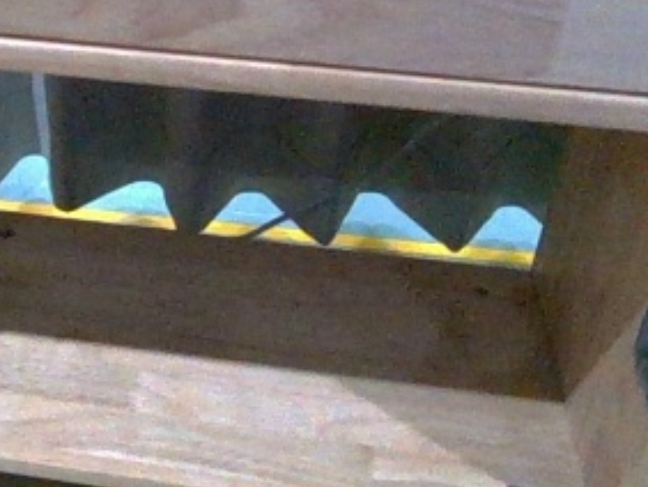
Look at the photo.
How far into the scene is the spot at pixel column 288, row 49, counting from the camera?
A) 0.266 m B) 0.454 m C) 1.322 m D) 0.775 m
B
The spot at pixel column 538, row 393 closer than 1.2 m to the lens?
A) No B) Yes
B
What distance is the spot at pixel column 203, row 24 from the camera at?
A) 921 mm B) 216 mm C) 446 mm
C
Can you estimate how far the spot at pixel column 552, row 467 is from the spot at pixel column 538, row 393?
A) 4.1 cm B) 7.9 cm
B
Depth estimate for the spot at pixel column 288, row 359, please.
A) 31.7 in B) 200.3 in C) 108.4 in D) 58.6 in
A
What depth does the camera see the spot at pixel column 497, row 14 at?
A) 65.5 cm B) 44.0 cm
B
